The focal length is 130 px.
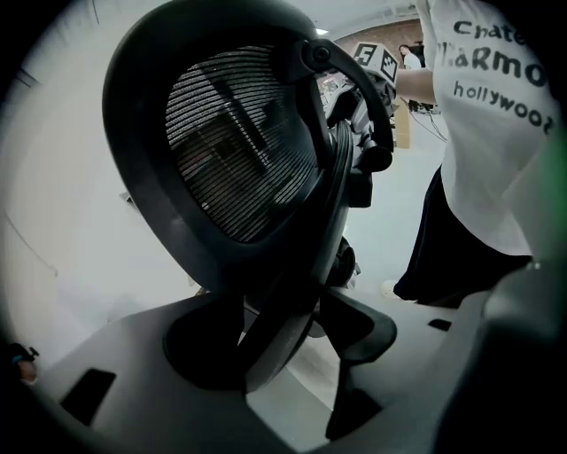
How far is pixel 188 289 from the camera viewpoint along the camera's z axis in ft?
3.155

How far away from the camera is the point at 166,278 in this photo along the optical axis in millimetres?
814

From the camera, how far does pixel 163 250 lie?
75.6cm
